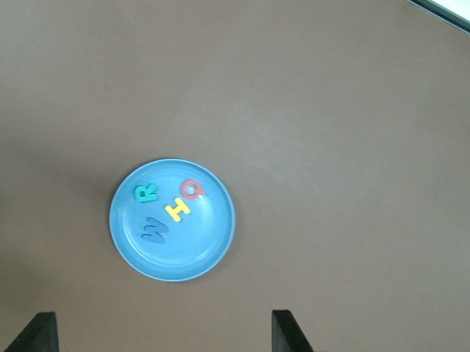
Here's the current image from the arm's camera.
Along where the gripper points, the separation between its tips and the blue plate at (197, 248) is 0.425m.
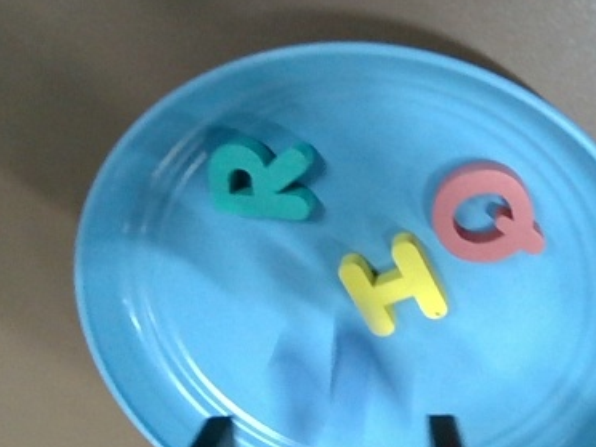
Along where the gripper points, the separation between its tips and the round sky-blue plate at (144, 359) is 0.073m.
